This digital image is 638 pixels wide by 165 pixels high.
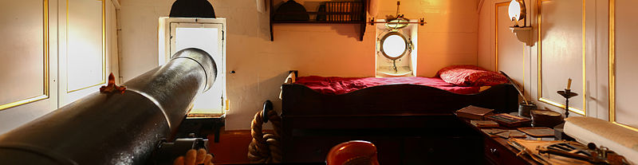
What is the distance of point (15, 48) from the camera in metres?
2.01

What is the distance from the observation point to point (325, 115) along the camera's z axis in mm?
2750

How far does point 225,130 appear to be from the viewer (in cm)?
388

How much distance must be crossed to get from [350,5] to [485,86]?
1550 millimetres

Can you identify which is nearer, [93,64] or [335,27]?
[93,64]

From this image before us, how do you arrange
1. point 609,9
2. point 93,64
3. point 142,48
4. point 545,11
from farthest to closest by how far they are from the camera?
1. point 142,48
2. point 93,64
3. point 545,11
4. point 609,9

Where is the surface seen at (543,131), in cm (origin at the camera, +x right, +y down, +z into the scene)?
(119, 26, 189)

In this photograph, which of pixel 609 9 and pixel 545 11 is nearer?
pixel 609 9

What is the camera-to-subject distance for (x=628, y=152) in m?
1.28

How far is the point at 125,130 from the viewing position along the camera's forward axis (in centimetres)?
101

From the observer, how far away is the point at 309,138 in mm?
2746

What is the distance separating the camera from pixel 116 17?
3664mm

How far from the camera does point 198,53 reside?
8.65ft

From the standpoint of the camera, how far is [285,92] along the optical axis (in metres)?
2.71

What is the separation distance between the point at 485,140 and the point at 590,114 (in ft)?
2.43

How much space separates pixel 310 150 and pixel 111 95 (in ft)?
5.82

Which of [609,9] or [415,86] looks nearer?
[609,9]

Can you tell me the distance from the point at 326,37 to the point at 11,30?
2.64m

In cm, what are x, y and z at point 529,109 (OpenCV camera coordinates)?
(133, 17, 225)

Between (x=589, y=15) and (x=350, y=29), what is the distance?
219cm

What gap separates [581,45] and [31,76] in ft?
11.2

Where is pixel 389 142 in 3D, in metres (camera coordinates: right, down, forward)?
(0.54, 0.46, 2.71)

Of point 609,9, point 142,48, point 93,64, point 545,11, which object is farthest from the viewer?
point 142,48
